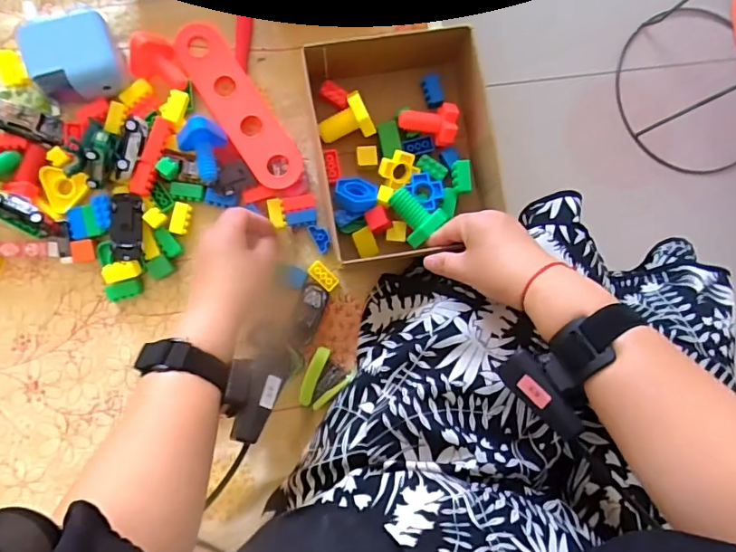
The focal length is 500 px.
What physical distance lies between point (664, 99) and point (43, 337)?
46.29 inches

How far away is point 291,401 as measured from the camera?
0.535 meters

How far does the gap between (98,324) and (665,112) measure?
1125 millimetres

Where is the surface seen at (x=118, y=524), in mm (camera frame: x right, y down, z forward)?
(-139, 138, 279)

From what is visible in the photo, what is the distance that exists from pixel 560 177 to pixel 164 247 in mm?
1031

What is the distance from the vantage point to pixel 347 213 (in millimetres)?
503

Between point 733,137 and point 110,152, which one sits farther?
point 733,137

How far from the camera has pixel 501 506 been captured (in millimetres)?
356

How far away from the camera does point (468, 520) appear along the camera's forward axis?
344 mm

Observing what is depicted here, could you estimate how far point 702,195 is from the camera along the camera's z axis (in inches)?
42.27

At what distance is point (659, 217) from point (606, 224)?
111mm

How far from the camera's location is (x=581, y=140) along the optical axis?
118.4 cm

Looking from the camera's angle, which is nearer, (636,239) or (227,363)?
(227,363)

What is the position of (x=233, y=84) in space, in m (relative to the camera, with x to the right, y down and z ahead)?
(-0.142, -0.202, 0.530)

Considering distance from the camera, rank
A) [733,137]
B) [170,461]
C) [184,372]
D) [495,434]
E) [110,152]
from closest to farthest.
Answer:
[170,461]
[184,372]
[495,434]
[110,152]
[733,137]

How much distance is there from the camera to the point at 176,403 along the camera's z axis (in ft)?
1.123

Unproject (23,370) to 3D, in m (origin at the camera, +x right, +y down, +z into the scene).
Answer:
(-0.350, 0.096, 0.513)

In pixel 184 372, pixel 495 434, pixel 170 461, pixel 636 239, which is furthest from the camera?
pixel 636 239

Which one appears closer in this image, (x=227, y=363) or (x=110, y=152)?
(x=227, y=363)

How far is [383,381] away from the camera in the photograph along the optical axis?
1.445 ft

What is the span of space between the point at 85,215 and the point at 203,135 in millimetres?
146

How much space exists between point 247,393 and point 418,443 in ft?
0.465

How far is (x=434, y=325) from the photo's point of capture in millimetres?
452
